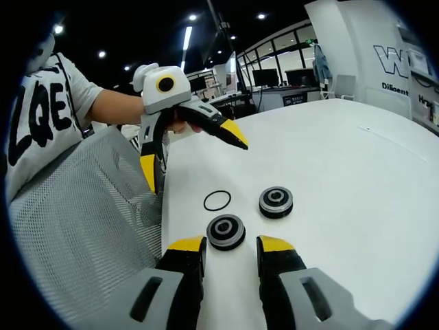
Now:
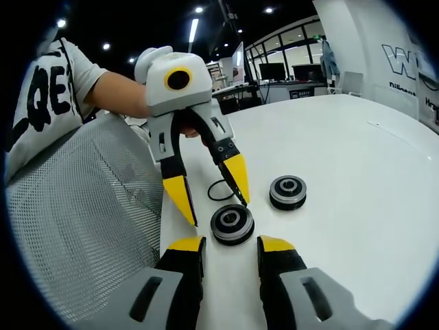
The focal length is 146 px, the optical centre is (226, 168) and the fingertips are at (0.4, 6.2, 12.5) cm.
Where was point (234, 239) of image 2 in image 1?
[228, 245]
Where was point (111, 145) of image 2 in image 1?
[111, 159]
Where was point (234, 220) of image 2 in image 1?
[227, 228]
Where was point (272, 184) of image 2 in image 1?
[261, 195]
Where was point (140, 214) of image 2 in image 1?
[142, 226]
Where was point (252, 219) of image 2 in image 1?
[243, 227]
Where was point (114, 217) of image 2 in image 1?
[118, 229]
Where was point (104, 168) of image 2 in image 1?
[106, 182]
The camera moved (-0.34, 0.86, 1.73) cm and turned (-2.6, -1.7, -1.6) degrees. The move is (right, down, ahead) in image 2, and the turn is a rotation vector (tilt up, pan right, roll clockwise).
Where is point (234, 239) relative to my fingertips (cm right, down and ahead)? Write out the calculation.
Same point in image 1: (228, 245)
Lens distortion: small
Corrected for the turn = (228, 245) rotated by (2.6, 1.7, 1.6) degrees = (230, 237)
Shift in x = 230 − 234 = -4 px, too small to triangulate
Depth ≈ 12.1 cm
Right of the camera ≈ 0.8 cm
Down from the camera ≈ 6.5 cm
From the fingertips = (right, down, depth) − fingertips = (0.8, 6.5, 12.1) − (0.4, 6.2, 12.5) = (0.4, 0.3, -0.4) cm
Between the fingers? yes
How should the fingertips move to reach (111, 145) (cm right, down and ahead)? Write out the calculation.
Same point in image 1: (111, 159)
Lens distortion: too large to triangulate
Depth ≈ 19.1 cm
Right of the camera ≈ -19.9 cm
Down from the camera ≈ -4.0 cm
From the fingertips = (right, down, depth) − fingertips = (-19.9, -4.0, 19.1) − (0.4, 6.2, 12.5) = (-20.3, -10.2, 6.6) cm
Between the fingers? no
